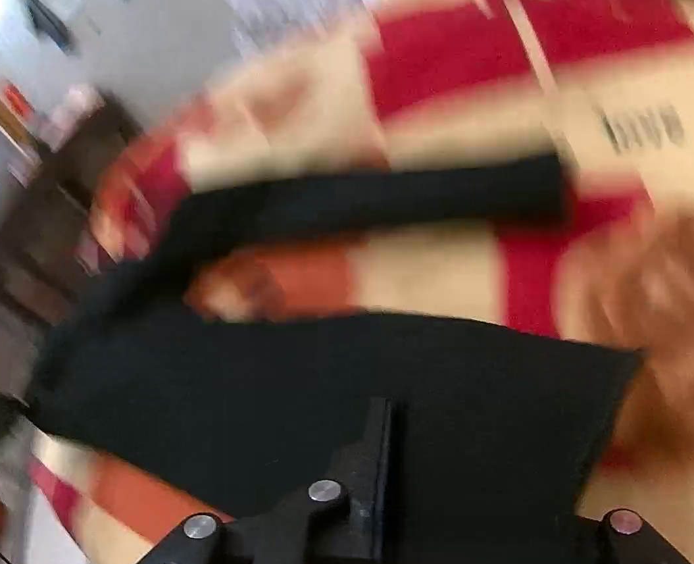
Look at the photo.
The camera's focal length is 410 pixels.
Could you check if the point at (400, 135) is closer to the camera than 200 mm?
No.
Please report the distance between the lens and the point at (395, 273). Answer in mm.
Looks like 220 mm.
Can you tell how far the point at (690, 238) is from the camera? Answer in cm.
The point at (690, 238) sits about 13.8 cm away.
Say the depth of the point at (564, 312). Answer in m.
Roughly 0.157 m.
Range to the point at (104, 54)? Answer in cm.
I'd say 132.9 cm.
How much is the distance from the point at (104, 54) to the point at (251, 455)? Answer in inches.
Straight line: 74.4 in.
